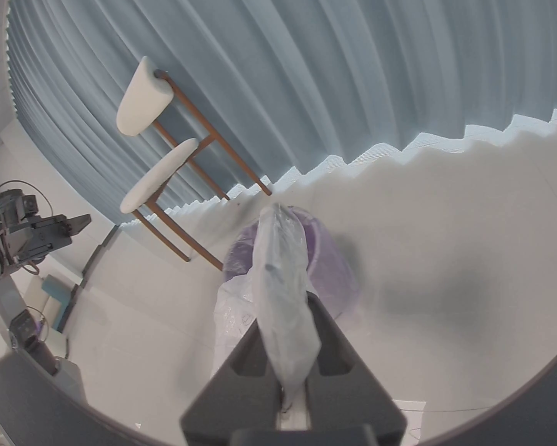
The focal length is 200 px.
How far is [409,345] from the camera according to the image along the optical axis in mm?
325

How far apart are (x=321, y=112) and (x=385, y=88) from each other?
23.0cm

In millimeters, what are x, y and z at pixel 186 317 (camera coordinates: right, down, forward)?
(-377, 389, 753)

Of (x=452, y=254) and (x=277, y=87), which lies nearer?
(x=452, y=254)

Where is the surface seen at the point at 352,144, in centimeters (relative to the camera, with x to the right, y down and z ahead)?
(28.2, -29.8, 69.4)

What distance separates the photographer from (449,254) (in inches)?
14.41

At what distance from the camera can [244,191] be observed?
45.26 inches

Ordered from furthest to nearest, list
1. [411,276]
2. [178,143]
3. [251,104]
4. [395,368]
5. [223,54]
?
[178,143] → [251,104] → [223,54] → [411,276] → [395,368]

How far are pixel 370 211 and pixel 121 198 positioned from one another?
212.9 centimetres

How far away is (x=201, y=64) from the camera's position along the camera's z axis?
22.59 inches

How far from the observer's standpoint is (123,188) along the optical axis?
4.885 ft

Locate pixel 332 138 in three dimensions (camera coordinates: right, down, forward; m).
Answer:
(0.202, -0.318, 0.694)

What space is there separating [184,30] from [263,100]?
409 mm

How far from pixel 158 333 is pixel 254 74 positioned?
1134mm

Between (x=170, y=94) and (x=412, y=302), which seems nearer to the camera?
(x=412, y=302)

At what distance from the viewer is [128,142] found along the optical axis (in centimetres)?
101.4

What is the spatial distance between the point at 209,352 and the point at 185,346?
0.14 metres

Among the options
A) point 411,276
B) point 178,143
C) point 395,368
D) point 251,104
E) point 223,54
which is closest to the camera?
point 395,368

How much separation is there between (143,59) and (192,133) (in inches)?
16.60

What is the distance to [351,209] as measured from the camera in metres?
0.64

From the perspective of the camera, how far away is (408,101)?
49.7 centimetres

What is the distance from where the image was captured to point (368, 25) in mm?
364

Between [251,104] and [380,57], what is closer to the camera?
[380,57]
